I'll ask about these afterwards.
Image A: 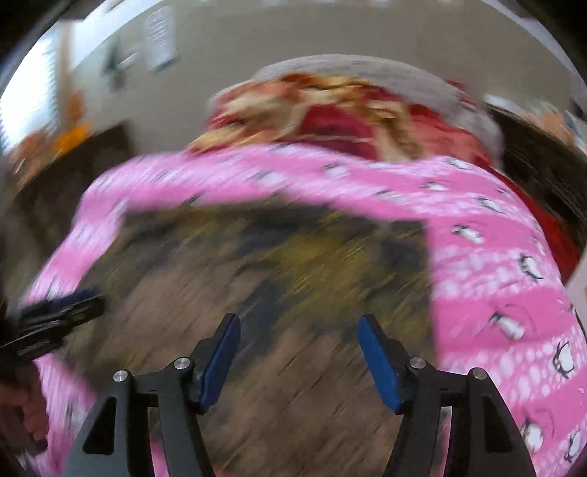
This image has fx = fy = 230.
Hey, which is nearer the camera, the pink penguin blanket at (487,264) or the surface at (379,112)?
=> the pink penguin blanket at (487,264)
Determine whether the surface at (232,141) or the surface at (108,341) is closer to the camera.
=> the surface at (108,341)
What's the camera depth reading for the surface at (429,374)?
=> 6.2 cm
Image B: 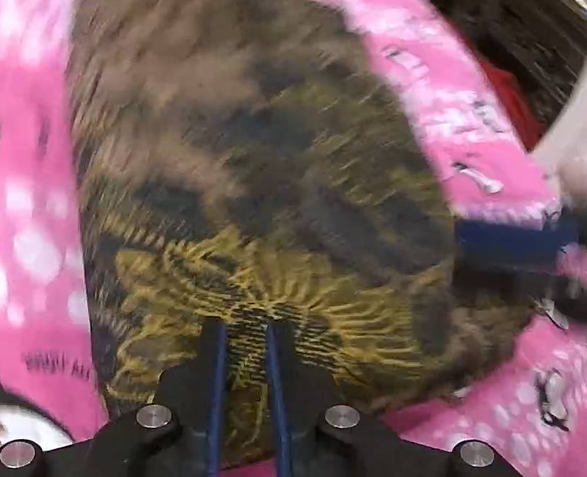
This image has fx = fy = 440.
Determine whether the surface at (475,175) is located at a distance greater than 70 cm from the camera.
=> no
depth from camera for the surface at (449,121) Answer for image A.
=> 63.9 cm
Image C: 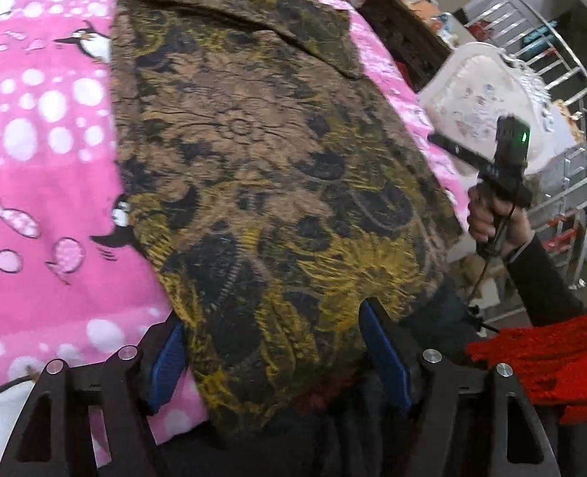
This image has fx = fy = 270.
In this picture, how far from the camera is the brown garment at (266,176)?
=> 18.4 cm
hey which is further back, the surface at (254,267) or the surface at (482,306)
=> the surface at (482,306)
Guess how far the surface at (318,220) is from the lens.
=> 19.5 cm
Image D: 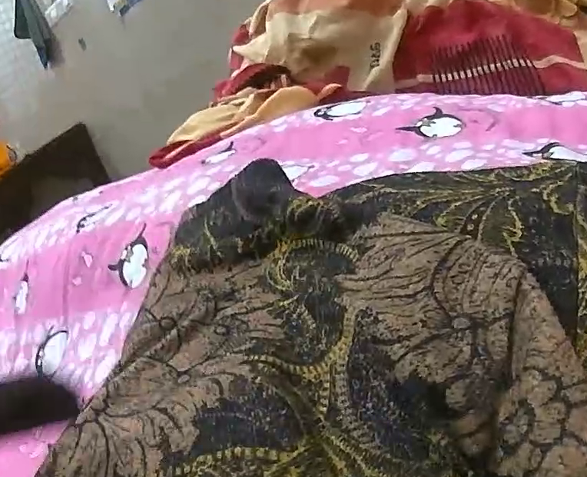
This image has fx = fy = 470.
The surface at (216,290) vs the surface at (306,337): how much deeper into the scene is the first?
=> 4.6 cm
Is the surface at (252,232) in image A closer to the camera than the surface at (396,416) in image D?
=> no
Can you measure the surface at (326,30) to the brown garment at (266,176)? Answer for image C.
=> 36.1 cm
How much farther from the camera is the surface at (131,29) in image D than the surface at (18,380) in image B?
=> 127.2 cm
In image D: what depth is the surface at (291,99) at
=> 46.8 cm
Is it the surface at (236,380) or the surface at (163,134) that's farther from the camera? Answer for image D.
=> the surface at (163,134)
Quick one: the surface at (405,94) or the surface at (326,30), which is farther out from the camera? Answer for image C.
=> the surface at (405,94)
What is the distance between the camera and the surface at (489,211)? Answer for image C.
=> 28.8 cm
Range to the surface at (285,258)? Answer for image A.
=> 22.7 cm
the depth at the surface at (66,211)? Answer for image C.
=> 9.1 cm
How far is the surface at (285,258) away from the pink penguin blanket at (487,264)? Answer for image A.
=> 25.0 cm
